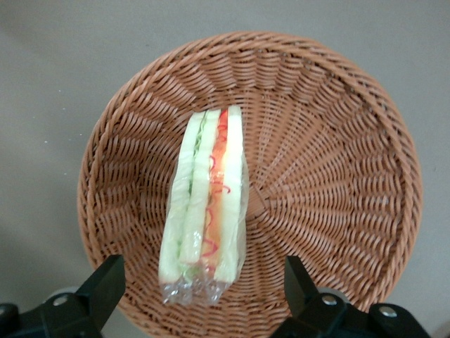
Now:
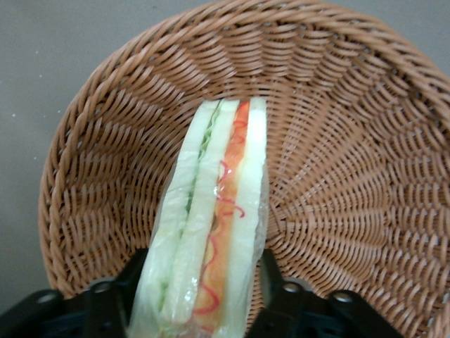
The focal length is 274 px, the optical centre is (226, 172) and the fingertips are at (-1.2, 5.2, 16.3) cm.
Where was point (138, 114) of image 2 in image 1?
[144, 129]
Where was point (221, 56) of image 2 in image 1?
[202, 78]
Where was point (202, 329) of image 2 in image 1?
[208, 268]
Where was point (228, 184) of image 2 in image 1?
[217, 171]
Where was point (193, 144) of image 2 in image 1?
[188, 146]
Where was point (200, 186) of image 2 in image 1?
[197, 174]
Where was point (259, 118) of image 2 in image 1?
[236, 121]
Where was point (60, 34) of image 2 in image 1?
[77, 75]
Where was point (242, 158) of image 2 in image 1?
[225, 151]
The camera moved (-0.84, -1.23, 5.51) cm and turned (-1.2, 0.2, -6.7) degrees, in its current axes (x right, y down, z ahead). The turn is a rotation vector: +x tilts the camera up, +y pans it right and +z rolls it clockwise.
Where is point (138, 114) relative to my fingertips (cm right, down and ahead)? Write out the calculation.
Match in image 1: (144, 129)
Lens distortion: small, but the shift is too small to rely on once the turn is undone
Estimated depth ≈ 19.1 cm
Right of the camera = (x - centre x) * depth / focal length = (138 - 226) * 19.1 / 274 = -6.1 cm
Down from the camera = (y - centre y) * depth / focal length = (114 - 172) * 19.1 / 274 = -4.0 cm
From the fingertips = (right, down, depth) - fingertips = (-6.1, -4.0, 19.1) - (-1.2, 5.2, 16.3) = (-4.9, -9.2, 2.8) cm
If I closed now, would that point be between the fingertips? no
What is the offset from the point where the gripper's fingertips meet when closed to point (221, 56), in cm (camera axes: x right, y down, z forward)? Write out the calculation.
Match in image 1: (202, 78)
Lens distortion: small
With the camera's turn undone = (202, 78) rotated by (1.2, -0.2, 6.7) degrees = (212, 69)
Shift in y = 69 - 56 = 13 px
Pixels from centre = 69 - 172 = -103 px
Depth = (focal length * move down - pixels from centre * move ahead) / shift = (274 * (-1.23) - (-103) * 5.51) / 13 = (-337.02 - (-567.53)) / 13 = 230.51 / 13 = 17.7 cm
Right of the camera = (x - centre x) * depth / focal length = (221 - 226) * 17.7 / 274 = -0.3 cm
Down from the camera = (y - centre y) * depth / focal length = (56 - 172) * 17.7 / 274 = -7.5 cm
From the fingertips = (right, down, depth) - fingertips = (-0.3, -7.5, 17.7) - (-1.2, 5.2, 16.3) = (0.9, -12.7, 1.4) cm
If I closed now, would that point be between the fingertips? no
